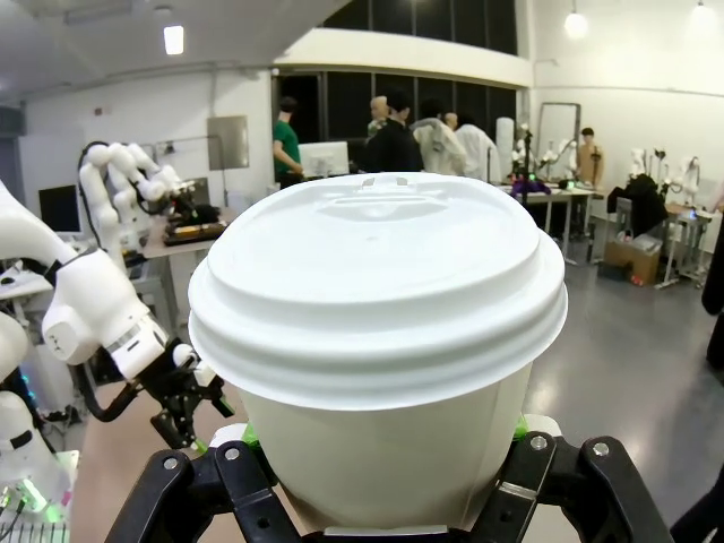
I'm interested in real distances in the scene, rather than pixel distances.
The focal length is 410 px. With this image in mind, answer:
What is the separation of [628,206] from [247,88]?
5727 millimetres

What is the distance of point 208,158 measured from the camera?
6036 millimetres

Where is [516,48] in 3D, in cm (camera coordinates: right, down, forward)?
(332.8, -502.7, 746.5)

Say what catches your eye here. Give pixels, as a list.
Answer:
- cup (378,341)

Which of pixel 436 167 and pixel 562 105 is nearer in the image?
pixel 436 167

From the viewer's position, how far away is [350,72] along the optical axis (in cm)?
657.0

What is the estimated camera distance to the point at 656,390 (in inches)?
81.70

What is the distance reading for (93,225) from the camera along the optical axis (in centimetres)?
191.6

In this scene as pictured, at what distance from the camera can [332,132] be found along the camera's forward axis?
6.751m

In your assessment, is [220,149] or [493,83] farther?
[493,83]

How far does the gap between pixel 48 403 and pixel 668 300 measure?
17.117 feet

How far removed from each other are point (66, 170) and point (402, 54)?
5859 millimetres

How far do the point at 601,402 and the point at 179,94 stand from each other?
6.605 metres

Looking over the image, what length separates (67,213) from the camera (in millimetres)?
2446

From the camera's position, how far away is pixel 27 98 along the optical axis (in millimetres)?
4418

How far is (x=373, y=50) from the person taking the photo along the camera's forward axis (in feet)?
21.008

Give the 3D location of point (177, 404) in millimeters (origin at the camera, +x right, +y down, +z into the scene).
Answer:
(-261, 174, 524)
